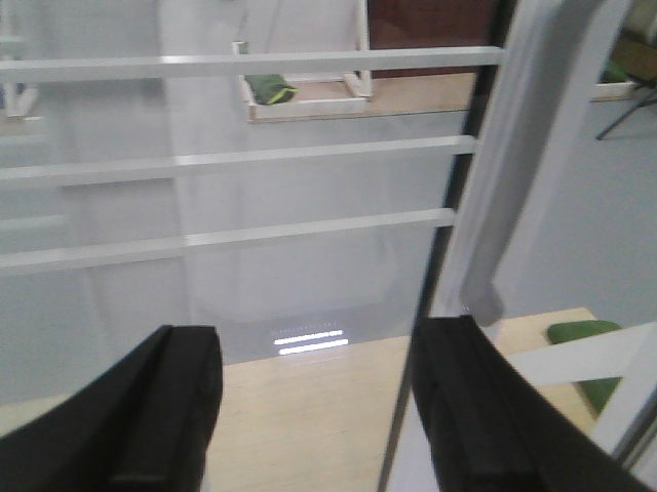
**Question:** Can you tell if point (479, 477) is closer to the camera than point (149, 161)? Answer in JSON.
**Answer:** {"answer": true}

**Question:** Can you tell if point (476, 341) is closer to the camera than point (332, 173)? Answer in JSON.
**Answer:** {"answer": true}

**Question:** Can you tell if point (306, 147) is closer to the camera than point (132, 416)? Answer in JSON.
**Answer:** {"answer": false}

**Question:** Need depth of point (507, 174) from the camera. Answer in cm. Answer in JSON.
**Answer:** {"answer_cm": 41.4}

